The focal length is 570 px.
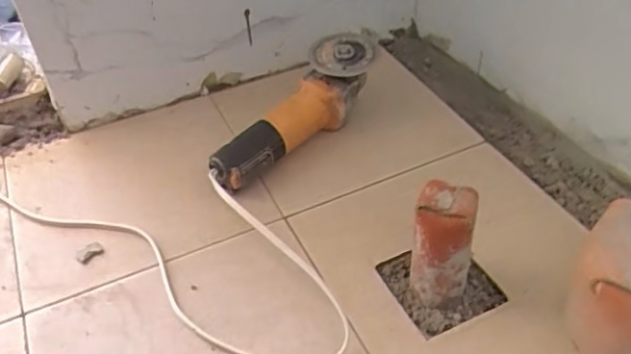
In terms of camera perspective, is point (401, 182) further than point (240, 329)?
Yes

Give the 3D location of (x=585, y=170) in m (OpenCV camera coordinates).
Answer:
(0.341, -0.008, 0.726)

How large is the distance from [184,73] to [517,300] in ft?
1.761

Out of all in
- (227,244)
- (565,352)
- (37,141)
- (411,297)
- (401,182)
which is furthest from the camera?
(37,141)

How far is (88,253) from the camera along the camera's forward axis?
65.2cm

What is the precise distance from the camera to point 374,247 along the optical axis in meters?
0.647

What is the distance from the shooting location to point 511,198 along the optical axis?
2.242 ft

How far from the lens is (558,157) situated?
0.762 metres

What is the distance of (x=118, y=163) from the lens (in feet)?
2.540

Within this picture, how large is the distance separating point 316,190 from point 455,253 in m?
0.224

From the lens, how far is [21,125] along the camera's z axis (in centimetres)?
83.6

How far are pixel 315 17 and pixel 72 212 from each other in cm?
42.5

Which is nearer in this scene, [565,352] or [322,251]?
[565,352]

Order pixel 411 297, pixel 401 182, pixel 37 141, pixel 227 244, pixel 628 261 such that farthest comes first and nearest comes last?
pixel 37 141 > pixel 401 182 > pixel 227 244 > pixel 411 297 > pixel 628 261

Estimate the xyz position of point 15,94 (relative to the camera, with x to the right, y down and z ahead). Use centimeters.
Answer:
(-43.0, -11.8, 82.6)

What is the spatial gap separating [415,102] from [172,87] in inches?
13.65

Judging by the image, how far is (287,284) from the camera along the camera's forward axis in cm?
60.3

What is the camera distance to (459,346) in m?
0.561

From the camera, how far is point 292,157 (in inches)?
29.17

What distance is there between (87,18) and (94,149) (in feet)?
0.597

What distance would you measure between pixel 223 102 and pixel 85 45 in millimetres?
213

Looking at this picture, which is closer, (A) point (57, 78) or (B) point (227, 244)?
(B) point (227, 244)

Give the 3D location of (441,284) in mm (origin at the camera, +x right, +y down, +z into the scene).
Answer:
(124, 106, 566)
